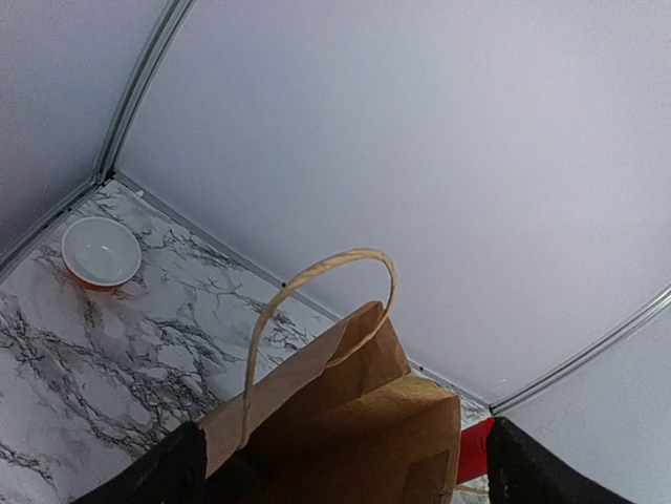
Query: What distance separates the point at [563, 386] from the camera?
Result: Approx. 0.831 m
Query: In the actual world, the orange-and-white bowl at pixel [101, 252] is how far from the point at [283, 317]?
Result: Approx. 0.340 m
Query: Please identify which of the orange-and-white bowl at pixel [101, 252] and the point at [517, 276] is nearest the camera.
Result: The orange-and-white bowl at pixel [101, 252]
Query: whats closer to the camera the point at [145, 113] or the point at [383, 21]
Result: The point at [383, 21]
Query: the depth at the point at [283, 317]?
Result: Approx. 0.641 m
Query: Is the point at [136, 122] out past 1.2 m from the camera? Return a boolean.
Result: False
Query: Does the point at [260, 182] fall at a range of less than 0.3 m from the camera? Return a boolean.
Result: False
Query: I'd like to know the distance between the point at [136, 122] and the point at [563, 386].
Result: Approx. 1.211 m
